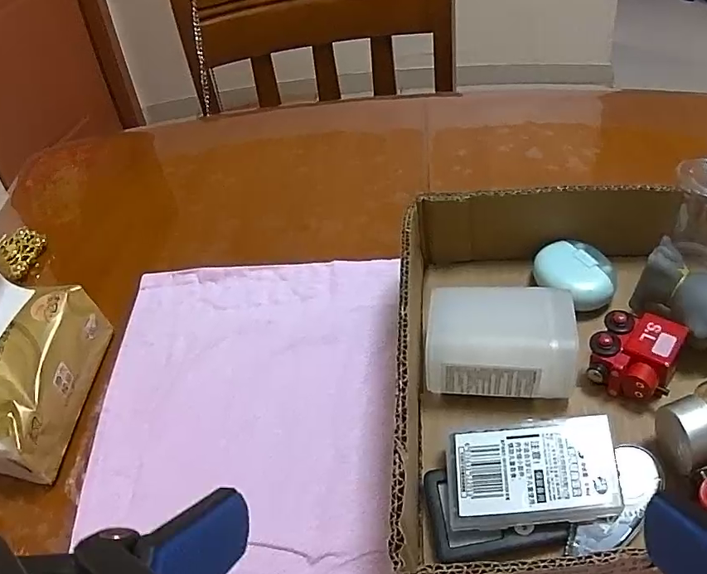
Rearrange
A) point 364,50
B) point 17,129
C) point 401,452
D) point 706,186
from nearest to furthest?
1. point 401,452
2. point 706,186
3. point 17,129
4. point 364,50

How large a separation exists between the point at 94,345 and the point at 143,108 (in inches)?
83.04

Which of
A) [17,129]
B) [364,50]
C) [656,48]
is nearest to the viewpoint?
[17,129]

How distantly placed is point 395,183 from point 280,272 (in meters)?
0.133

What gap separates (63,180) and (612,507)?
620 mm

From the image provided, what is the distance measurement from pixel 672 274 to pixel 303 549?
0.268 metres

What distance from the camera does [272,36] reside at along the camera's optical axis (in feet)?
2.603

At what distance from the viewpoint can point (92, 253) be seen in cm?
52.6

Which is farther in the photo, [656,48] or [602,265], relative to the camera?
[656,48]

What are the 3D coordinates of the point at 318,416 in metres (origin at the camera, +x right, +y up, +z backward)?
(-0.022, -0.078, -0.372)

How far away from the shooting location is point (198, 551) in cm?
11.1

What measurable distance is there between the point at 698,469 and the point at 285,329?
27.7cm

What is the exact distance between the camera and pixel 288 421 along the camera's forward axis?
0.372m

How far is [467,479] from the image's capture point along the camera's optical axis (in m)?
0.290

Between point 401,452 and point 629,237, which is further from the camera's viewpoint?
point 629,237

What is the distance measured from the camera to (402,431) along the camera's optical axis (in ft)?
0.907

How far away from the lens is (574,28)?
1.945 m

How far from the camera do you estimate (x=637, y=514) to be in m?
0.269

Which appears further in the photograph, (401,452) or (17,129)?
(17,129)

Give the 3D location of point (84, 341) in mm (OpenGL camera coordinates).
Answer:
(-194, -35, -412)

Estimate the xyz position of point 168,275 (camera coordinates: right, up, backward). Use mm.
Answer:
(-149, 11, -482)

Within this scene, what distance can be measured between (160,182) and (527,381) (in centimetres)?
41.9

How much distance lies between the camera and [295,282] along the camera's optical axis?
1.487 feet
